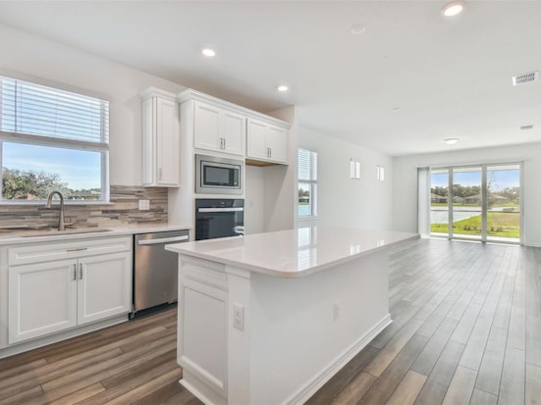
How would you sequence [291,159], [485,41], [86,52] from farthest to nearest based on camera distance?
[291,159] > [86,52] > [485,41]

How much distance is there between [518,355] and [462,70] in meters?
2.92

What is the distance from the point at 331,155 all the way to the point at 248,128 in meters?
3.28

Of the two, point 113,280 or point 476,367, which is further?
point 113,280

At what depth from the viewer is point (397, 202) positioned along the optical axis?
9413 mm

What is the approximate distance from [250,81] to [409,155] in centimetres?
729

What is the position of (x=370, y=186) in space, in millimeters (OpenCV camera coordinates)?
(2999, -469, 8311)

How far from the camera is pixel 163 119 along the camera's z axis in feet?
10.9

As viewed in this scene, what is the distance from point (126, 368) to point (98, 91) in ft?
9.01

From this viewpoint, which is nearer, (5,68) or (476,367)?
(476,367)

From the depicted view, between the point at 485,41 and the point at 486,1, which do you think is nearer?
the point at 486,1

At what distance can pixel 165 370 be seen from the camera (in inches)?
81.7

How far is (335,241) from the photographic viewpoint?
2.13m

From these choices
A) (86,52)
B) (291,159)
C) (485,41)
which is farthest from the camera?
(291,159)

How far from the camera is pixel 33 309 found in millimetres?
2347

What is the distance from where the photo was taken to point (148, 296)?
2987mm

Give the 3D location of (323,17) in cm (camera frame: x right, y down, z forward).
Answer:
(44, -153, 232)

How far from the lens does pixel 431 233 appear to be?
338 inches

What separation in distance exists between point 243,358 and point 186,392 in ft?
2.25

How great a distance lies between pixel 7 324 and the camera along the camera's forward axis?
7.32 feet

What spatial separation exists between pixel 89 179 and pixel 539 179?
31.3ft

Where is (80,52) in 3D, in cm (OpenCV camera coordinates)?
(-197, -156, 302)

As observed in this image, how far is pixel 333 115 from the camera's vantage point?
16.5 ft
